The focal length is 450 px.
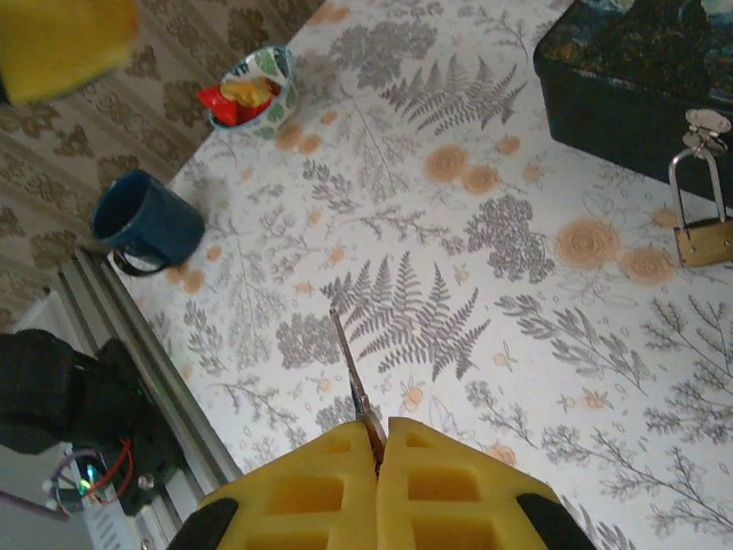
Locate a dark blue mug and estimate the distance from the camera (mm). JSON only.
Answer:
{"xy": [147, 220], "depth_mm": 462}

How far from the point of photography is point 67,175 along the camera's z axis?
0.602 metres

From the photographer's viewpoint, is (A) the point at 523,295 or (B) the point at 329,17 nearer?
(A) the point at 523,295

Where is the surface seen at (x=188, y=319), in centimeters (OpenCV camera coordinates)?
(-19.6, 4.8, 48.2)

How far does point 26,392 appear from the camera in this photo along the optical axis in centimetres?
34.2

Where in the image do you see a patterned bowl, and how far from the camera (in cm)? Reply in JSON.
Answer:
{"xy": [282, 101], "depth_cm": 49.2}

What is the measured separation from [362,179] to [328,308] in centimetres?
13.9

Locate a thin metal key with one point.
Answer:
(355, 383)

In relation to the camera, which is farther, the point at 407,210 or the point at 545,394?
the point at 407,210

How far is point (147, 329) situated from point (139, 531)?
0.209 m

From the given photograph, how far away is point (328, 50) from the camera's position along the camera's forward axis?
0.576 metres

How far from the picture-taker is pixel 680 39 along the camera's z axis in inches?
10.22

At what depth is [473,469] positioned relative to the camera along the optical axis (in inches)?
2.78

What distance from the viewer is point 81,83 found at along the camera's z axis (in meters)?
0.160

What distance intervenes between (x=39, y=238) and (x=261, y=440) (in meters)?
0.479

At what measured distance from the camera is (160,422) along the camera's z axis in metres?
0.428

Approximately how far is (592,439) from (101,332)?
21.26 inches

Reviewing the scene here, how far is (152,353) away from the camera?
0.489 m

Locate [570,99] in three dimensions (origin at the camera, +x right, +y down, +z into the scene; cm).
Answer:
(14.1, -12.3, 31.0)

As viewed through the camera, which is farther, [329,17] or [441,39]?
[329,17]
